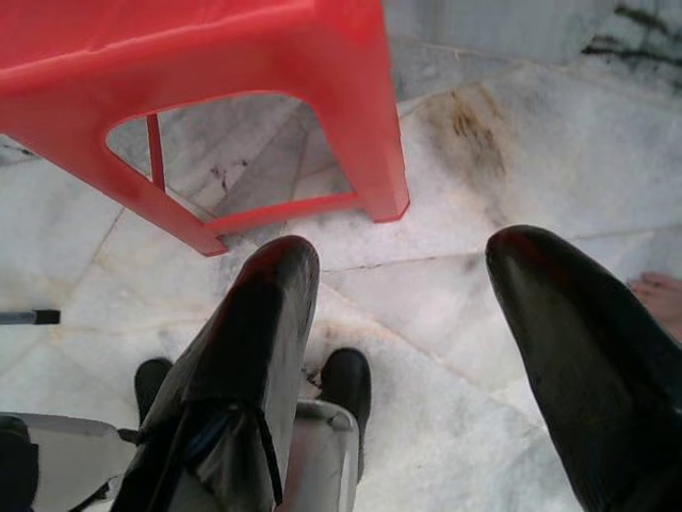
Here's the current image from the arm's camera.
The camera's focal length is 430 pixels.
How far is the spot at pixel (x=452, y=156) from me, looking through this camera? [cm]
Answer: I'd estimate 65.2 centimeters.
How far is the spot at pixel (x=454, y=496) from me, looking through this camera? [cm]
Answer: I'd estimate 61.3 centimeters.
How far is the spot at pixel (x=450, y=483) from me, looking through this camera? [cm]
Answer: I'd estimate 61.4 centimeters.
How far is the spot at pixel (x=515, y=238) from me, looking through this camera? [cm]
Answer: I'd estimate 9.1 centimeters.
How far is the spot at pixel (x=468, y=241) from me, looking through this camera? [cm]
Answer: I'd estimate 63.9 centimeters.
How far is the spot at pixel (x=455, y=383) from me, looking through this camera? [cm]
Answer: I'd estimate 62.3 centimeters.
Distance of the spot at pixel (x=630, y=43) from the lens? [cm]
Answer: It's roughly 64.9 centimeters from the lens.
